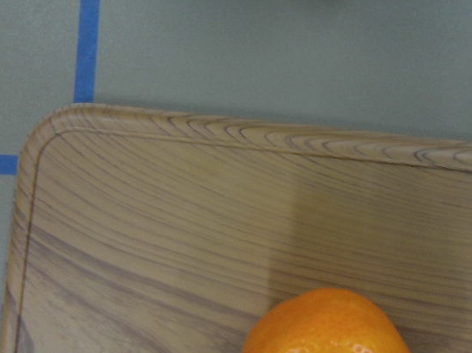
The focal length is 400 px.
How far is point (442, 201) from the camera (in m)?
0.177
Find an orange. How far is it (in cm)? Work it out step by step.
Pixel: (325, 330)
Opposite edges: (251, 329), (396, 329)
Span in pixels = 396 − 251 = 145 px
True span ≈ 5.7 cm
Depth = focal length × true span / span in pixels = 400 × 5.7 / 145 = 15.7 cm
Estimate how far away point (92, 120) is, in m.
0.187
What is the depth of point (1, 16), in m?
0.203
